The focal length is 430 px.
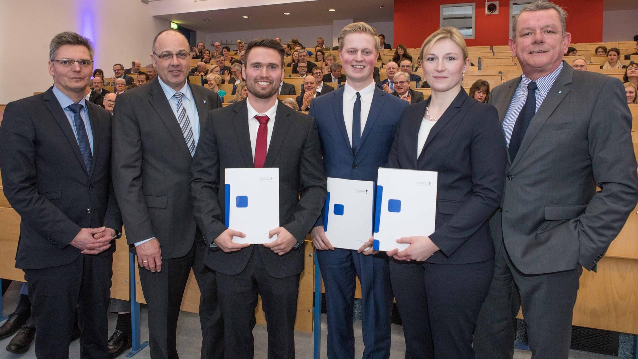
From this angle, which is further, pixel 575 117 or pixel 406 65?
pixel 406 65

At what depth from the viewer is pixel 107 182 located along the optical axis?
6.68 ft

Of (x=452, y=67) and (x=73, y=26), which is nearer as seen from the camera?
(x=452, y=67)

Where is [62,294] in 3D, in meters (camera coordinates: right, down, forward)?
(-1.15, 0.51, 1.91)

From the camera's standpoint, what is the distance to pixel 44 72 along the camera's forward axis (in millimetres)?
10664

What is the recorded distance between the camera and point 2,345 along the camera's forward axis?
2.65m

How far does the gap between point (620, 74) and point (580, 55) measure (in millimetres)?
3021

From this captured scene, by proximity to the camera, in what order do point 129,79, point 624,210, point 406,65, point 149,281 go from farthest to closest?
point 129,79 → point 406,65 → point 149,281 → point 624,210

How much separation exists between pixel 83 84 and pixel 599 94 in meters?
2.15

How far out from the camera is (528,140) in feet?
5.22

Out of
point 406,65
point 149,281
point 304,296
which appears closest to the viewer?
point 149,281

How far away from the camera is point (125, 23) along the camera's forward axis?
13.6m

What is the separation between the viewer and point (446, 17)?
43.3ft

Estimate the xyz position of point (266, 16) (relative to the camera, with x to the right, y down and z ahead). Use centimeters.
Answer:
(-185, -574, 1505)

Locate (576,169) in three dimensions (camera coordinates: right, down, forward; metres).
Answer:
(0.95, -0.04, 1.57)

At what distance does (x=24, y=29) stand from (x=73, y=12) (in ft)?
6.05

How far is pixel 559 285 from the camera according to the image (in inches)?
62.1

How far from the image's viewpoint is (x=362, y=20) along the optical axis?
15203mm

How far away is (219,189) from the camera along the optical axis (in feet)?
6.00

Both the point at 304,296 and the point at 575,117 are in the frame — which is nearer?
the point at 575,117

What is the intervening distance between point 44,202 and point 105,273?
17.6 inches

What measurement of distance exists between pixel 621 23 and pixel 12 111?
1653 centimetres

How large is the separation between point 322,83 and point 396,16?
7718 mm
